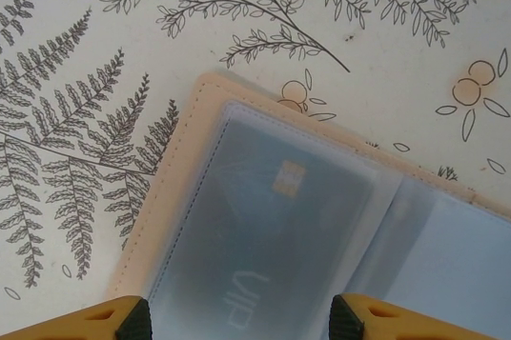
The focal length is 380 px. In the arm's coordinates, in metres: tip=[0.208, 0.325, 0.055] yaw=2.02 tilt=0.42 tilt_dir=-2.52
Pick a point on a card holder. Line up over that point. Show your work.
Card holder: at (466, 264)
Going straight down, the gripper lands at: (248, 272)
Error right in the picture ≈ 0.073 m
Error up in the picture ≈ 0.004 m
Picture right, in the arm's axes = (cos(yaw), sin(yaw)) = (cos(2.02), sin(2.02)) = (-0.434, 0.901)
Picture up, in the arm's axes = (-sin(yaw), cos(yaw)) = (-0.901, -0.434)
Move = error right * picture right + error up * picture up = 0.073 * (-0.434, 0.901) + 0.004 * (-0.901, -0.434) = (-0.035, 0.064) m
Goal = tip + move = (0.208, 0.325) + (-0.035, 0.064) = (0.173, 0.389) m
Length of the move = sqrt((-0.035)^2 + 0.064^2) = 0.073 m
Lined up to begin with (within 0.02 m)? 0.073 >= 0.02, so no
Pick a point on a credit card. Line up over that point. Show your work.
Credit card: at (256, 235)
Going straight down, the gripper lands at: (248, 272)
Error right in the picture ≈ 0.004 m
Error up in the picture ≈ 0.013 m
Picture right, in the arm's axes = (cos(yaw), sin(yaw)) = (cos(2.02), sin(2.02)) = (-0.434, 0.901)
Picture up, in the arm's axes = (-sin(yaw), cos(yaw)) = (-0.901, -0.434)
Move = error right * picture right + error up * picture up = 0.004 * (-0.434, 0.901) + 0.013 * (-0.901, -0.434) = (-0.013, -0.002) m
Goal = tip + move = (0.208, 0.325) + (-0.013, -0.002) = (0.195, 0.323) m
Length of the move = sqrt((-0.013)^2 + (-0.002)^2) = 0.013 m
Lined up to begin with (within 0.02 m)? 0.013 < 0.02, so yes
